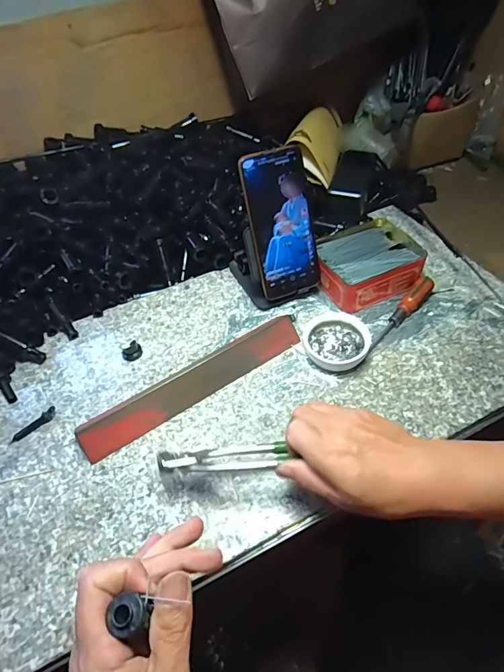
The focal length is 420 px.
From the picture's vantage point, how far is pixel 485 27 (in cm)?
75.1

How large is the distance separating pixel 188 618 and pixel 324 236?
478 millimetres

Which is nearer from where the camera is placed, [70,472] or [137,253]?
[70,472]

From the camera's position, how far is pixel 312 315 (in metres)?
0.534

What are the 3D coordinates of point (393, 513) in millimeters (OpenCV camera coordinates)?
(103, 128, 307)

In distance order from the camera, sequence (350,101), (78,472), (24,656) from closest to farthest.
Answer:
(24,656)
(78,472)
(350,101)

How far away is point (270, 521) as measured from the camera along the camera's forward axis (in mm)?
371

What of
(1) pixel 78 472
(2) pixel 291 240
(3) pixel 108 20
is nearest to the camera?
(1) pixel 78 472

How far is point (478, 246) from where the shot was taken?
2.185ft

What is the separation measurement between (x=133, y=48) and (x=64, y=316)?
40.0 centimetres

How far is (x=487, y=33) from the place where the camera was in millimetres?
755

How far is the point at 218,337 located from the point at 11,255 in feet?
0.930

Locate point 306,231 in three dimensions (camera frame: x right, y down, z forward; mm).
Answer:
(67, -128, 519)

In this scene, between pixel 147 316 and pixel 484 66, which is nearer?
pixel 147 316

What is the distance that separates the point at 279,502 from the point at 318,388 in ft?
0.428

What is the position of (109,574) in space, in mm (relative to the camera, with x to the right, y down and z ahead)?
(-73, 122, 217)

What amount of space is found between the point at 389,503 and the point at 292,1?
0.630 meters

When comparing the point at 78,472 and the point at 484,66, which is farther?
the point at 484,66

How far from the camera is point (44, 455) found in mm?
432

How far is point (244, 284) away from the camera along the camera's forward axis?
584 mm

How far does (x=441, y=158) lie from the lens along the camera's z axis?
852 mm

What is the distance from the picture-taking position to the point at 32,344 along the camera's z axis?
1.718ft

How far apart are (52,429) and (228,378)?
0.196m
